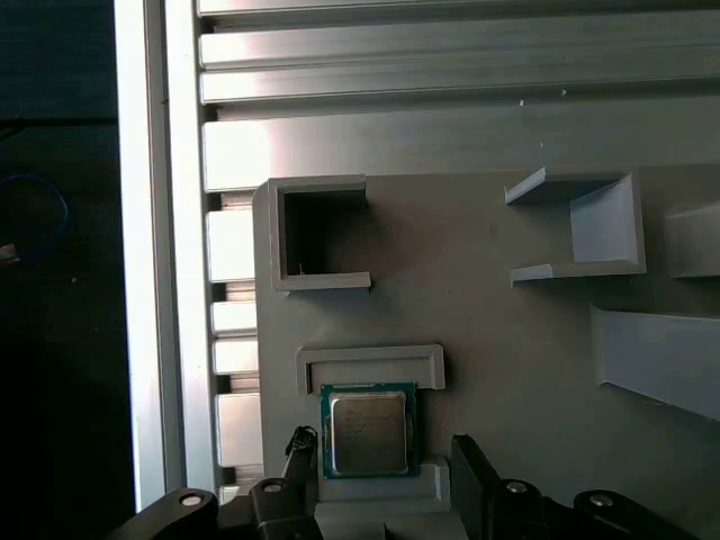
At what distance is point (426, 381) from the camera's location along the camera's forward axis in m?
0.177

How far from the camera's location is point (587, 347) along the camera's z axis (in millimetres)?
188

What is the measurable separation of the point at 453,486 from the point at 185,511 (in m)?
0.082

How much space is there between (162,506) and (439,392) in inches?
4.62

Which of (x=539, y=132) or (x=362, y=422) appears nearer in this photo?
(x=362, y=422)

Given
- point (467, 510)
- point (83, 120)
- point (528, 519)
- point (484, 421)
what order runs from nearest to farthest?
1. point (528, 519)
2. point (467, 510)
3. point (484, 421)
4. point (83, 120)

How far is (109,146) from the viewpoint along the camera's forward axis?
3.519 feet

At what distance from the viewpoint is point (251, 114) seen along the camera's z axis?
0.200 metres

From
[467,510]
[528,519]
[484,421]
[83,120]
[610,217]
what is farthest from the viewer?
[83,120]

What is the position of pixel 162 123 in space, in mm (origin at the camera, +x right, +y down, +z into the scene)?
(-89, -68, 198)

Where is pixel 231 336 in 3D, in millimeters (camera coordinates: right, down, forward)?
(-57, 27, 195)

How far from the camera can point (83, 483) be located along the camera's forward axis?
1040mm

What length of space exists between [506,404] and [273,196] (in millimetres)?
127

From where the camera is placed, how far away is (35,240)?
1.067m

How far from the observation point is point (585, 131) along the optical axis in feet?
0.647

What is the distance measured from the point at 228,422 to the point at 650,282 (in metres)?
0.192

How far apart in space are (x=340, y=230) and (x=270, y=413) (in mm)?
82

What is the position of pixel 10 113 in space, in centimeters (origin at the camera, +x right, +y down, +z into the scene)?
(-85.2, -39.6, 107.1)

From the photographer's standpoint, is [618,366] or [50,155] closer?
[618,366]

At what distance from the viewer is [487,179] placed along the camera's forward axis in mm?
190

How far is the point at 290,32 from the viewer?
0.649 ft

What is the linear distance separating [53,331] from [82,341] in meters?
0.076

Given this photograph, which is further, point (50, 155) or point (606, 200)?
point (50, 155)
